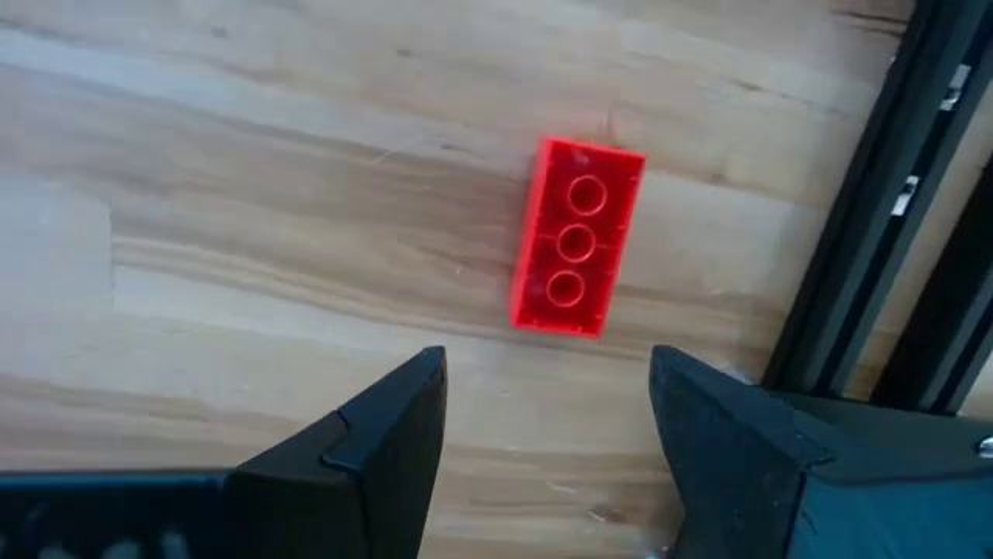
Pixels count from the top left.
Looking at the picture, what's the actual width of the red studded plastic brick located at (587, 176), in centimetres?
3 centimetres.

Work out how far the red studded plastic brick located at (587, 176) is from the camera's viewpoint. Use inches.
6 inches.

